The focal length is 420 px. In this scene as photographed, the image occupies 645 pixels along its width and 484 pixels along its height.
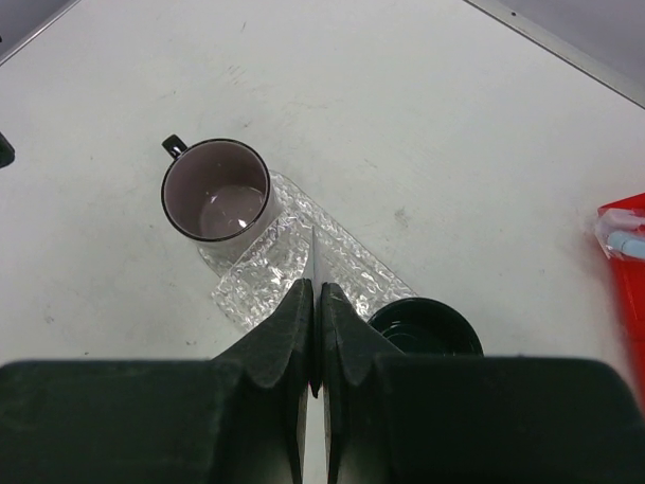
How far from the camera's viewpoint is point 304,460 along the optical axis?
13.96 inches

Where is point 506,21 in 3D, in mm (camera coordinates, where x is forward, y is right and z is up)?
(484, 217, 259)

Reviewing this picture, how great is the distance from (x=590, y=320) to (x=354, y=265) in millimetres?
220

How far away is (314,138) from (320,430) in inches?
11.21

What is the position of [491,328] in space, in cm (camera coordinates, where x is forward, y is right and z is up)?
(37.7, 15.4, -7.9)

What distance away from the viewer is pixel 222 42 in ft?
1.585

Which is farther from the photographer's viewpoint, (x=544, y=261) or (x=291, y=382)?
(x=544, y=261)

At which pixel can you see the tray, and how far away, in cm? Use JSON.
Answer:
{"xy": [265, 264], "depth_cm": 40.1}

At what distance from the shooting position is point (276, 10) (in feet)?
1.615

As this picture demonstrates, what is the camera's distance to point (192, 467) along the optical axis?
0.030 m

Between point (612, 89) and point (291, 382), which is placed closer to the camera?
point (291, 382)

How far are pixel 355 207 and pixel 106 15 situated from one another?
0.395m

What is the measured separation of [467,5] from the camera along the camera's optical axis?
18.85 inches

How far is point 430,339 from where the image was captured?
358mm

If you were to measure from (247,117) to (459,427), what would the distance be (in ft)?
1.502

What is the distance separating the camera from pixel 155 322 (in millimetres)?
395

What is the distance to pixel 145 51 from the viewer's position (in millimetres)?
487

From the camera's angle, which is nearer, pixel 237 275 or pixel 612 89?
pixel 237 275

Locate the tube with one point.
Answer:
[315,264]
